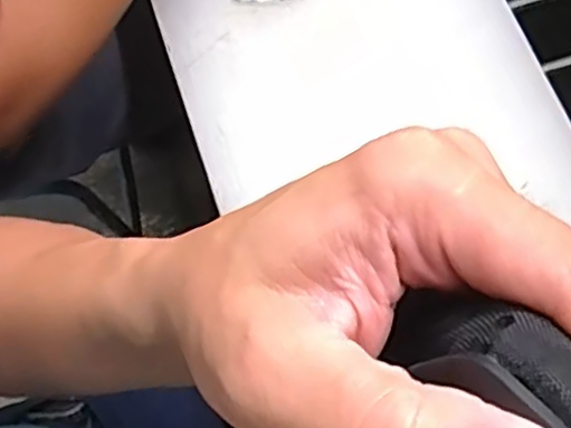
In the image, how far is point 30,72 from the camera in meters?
0.45

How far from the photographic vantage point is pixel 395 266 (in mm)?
170

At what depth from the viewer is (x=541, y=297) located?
0.15m

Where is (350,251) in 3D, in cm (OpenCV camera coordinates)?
(1.5, 0.9, 17.1)

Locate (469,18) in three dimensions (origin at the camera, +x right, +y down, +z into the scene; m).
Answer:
(0.133, -0.141, 0.532)

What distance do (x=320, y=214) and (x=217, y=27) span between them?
0.38m

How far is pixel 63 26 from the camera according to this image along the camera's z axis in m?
0.46

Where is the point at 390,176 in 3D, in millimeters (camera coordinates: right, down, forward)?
(23, -9, 166)

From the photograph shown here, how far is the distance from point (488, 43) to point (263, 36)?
6.35 inches

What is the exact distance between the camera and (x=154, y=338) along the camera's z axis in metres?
0.23

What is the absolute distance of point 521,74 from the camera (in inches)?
20.64

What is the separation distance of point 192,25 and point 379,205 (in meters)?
0.39

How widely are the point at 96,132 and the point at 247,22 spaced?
265 millimetres

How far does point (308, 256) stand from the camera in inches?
6.83

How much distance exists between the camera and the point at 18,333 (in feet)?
1.02

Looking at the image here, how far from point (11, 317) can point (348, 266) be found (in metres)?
0.19

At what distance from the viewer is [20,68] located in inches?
17.50

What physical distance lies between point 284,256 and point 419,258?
3.2cm
